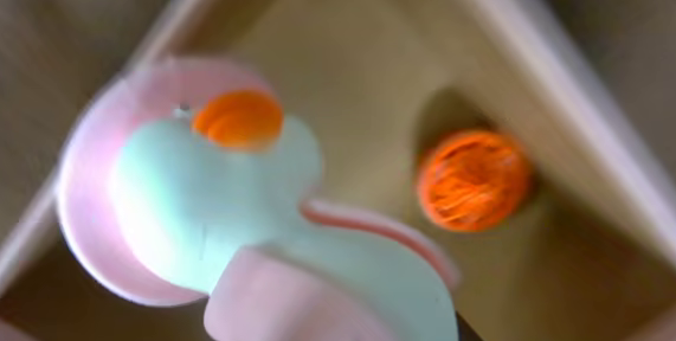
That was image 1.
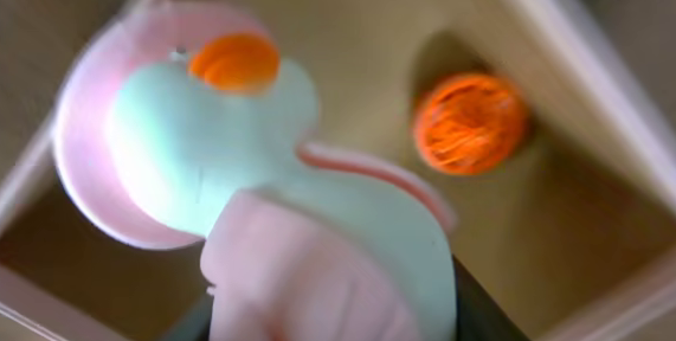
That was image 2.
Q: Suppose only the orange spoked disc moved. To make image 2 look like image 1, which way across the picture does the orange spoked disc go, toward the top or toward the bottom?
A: toward the bottom
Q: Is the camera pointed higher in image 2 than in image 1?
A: no
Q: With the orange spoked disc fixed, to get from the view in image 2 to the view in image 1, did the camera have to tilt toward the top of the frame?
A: yes
